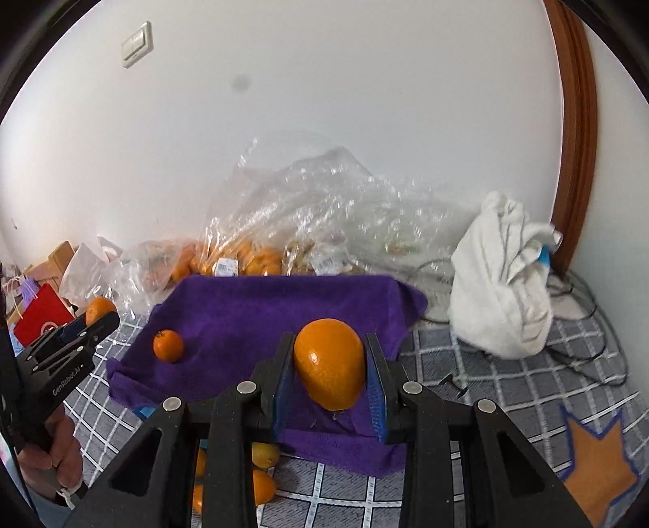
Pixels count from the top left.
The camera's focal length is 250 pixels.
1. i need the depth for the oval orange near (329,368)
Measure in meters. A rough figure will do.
About 0.10 meters from the camera.
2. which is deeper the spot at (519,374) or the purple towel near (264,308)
The purple towel near (264,308) is farther.
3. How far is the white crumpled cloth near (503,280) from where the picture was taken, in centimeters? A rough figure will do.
About 22 centimeters from the camera.
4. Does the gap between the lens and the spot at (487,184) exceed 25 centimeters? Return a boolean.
True
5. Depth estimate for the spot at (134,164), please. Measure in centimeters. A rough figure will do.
I'd estimate 40 centimeters.
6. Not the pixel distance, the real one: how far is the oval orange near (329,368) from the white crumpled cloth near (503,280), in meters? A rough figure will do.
approx 0.22 meters
